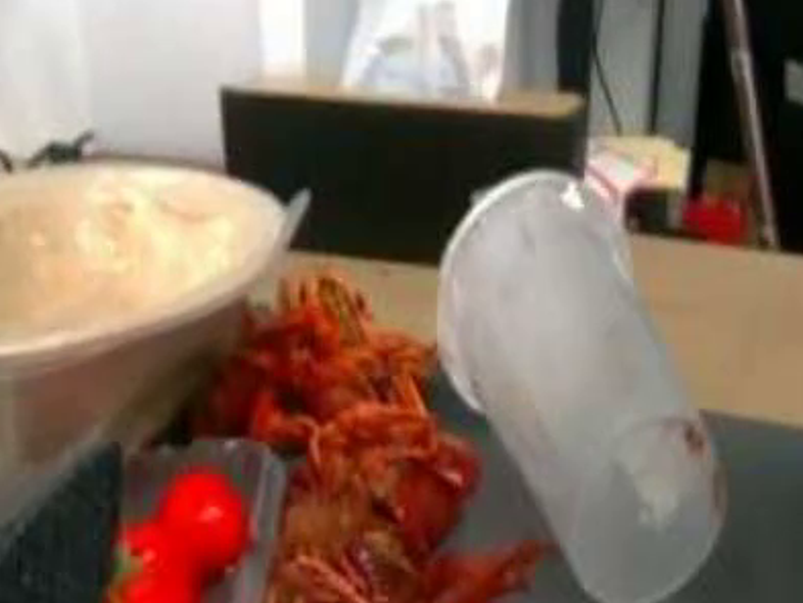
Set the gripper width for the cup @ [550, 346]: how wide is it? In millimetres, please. 72 millimetres
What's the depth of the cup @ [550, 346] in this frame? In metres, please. 0.379 metres
